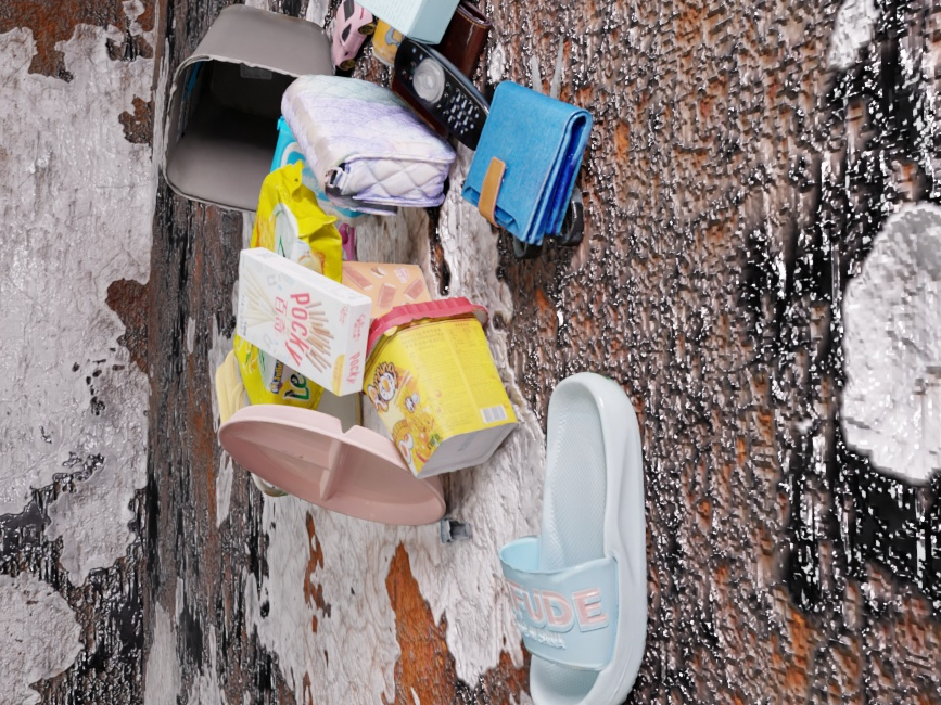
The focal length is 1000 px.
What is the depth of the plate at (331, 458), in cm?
95.5
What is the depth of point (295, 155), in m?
1.099
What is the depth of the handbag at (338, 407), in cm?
115.5
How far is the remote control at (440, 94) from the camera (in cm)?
90.8
